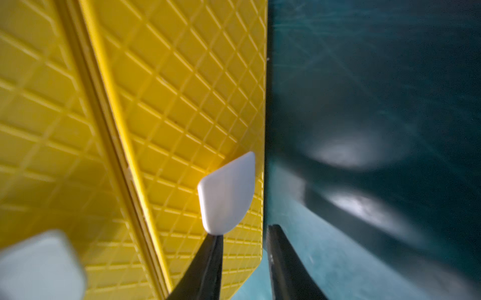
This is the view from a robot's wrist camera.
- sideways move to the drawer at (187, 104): left by 27 millimeters
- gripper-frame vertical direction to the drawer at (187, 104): up
